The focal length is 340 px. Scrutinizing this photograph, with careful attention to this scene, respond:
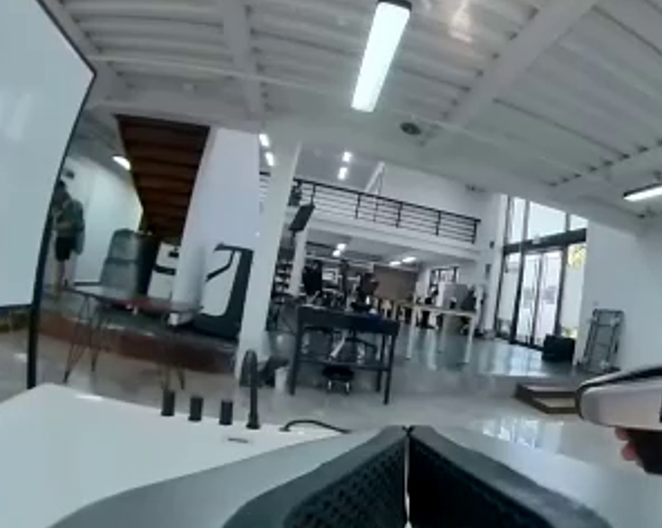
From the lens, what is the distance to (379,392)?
3.726m

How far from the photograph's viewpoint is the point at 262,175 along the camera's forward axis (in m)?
4.807

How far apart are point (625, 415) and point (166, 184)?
558.2 centimetres

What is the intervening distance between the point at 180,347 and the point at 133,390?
917 millimetres

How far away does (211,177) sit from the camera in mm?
4000

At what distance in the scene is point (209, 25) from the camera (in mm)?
2468

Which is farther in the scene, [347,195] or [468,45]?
[347,195]

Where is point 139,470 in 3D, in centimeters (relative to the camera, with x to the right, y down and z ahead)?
(-55.3, 56.1, 83.8)

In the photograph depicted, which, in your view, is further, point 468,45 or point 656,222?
point 656,222

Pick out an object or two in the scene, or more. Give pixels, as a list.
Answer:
- tub (48, 462)

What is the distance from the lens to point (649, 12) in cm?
112.4

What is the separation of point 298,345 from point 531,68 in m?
3.183

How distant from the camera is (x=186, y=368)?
3.548 metres

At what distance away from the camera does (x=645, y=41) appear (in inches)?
52.14

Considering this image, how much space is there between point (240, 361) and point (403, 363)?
1.895 meters

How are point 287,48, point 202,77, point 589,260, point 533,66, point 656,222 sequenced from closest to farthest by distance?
point 533,66, point 287,48, point 202,77, point 656,222, point 589,260

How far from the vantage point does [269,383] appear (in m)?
3.473

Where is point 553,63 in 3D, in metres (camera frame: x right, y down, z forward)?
(1.548, -1.496, 1.900)
